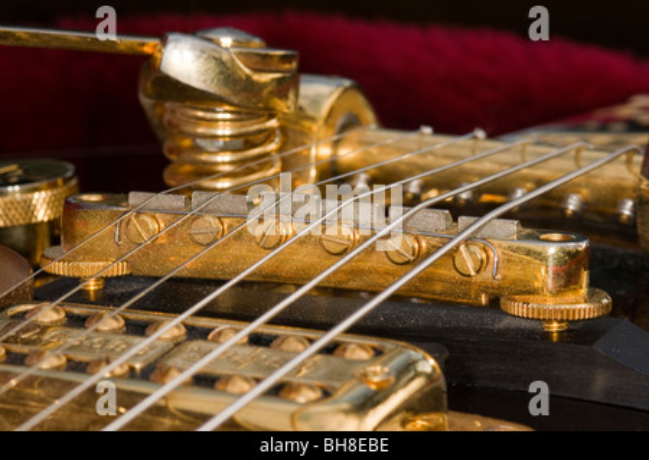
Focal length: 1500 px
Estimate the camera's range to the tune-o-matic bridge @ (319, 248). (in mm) About 235 mm
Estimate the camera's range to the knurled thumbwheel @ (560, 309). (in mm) About 223 mm
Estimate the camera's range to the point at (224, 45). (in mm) About 286 mm
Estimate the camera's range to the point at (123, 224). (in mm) About 248 mm
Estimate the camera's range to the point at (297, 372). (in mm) About 195 mm
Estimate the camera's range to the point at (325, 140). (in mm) About 308 mm
